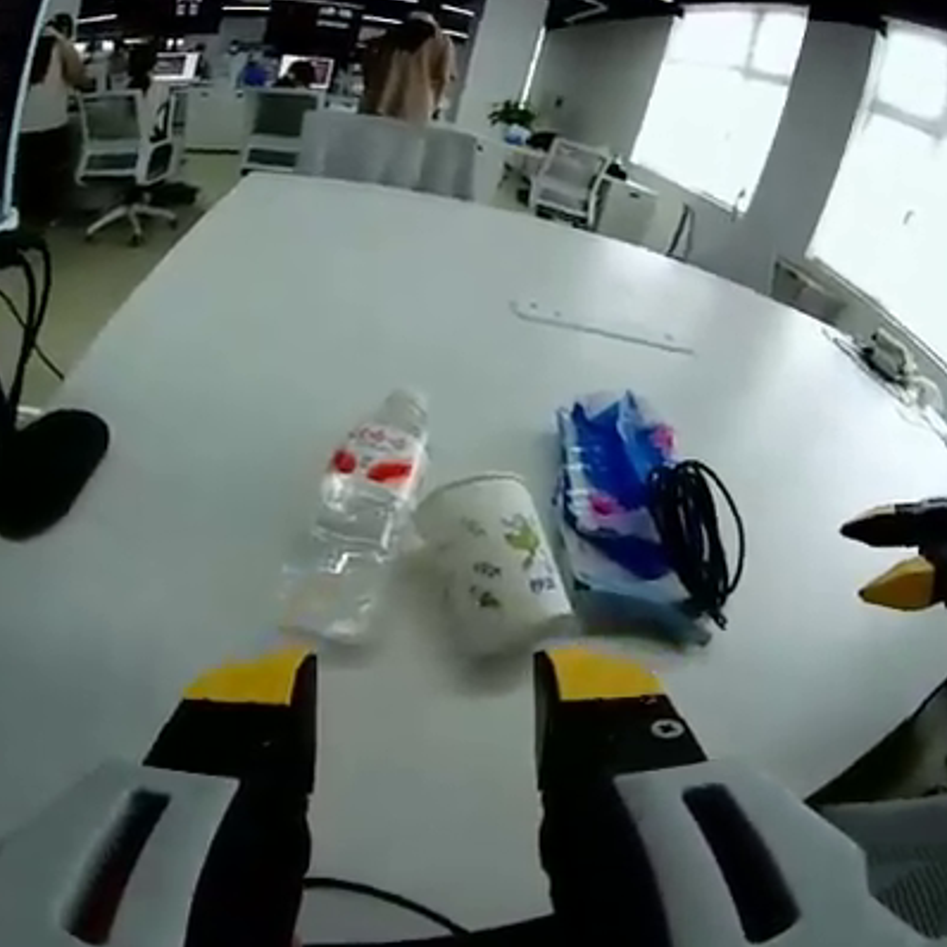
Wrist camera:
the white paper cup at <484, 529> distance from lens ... 23.6 centimetres.
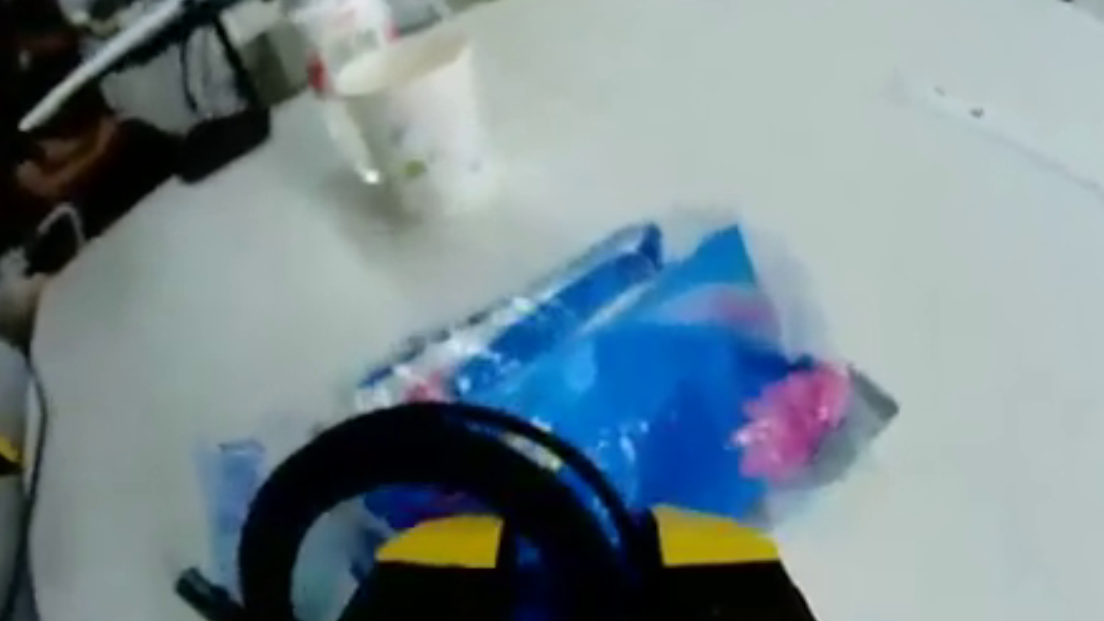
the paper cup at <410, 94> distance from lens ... 20.9 centimetres.
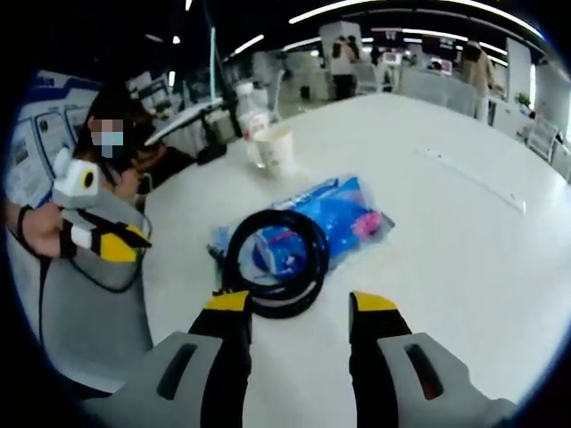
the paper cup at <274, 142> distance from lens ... 28.5 centimetres.
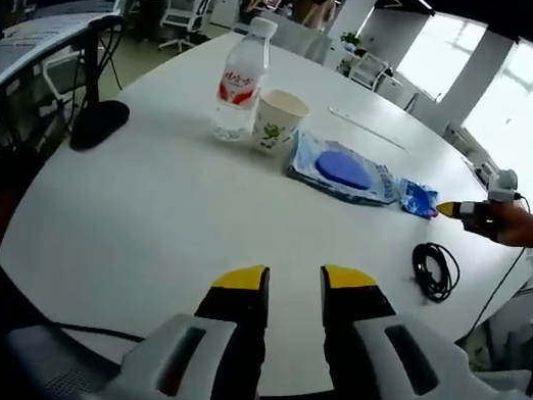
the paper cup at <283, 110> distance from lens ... 26.1 centimetres.
